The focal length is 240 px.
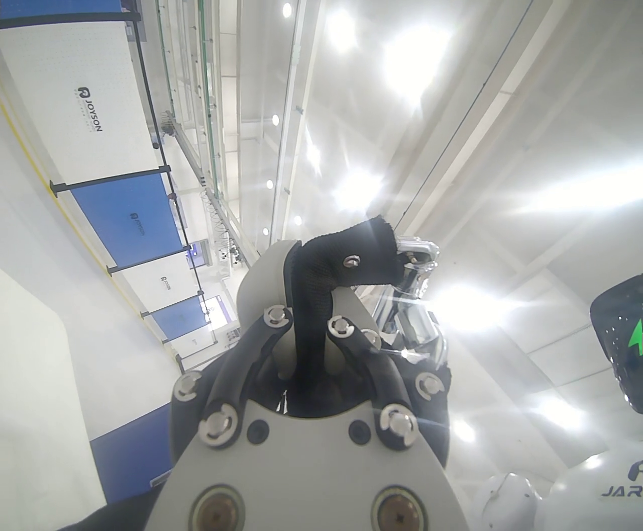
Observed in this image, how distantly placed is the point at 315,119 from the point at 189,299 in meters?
5.368

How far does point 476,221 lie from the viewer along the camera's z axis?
588.1 cm

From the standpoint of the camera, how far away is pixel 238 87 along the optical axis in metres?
6.404

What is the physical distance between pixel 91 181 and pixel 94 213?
0.438 meters

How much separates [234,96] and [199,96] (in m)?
1.131

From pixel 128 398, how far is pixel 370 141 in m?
6.830

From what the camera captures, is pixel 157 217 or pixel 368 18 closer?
pixel 157 217

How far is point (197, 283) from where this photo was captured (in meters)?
4.706

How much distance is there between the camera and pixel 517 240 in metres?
5.378

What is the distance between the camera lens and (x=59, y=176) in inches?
88.68

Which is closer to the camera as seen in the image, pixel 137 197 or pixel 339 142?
pixel 137 197

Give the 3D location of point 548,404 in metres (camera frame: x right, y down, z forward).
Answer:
(5.494, 3.243, 5.116)

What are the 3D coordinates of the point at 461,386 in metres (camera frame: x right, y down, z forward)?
(4.531, 3.685, 7.064)

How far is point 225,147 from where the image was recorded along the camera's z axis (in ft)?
26.044

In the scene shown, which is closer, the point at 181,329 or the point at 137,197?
the point at 137,197

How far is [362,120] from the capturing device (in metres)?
5.856

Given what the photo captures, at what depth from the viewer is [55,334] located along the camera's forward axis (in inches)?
19.46
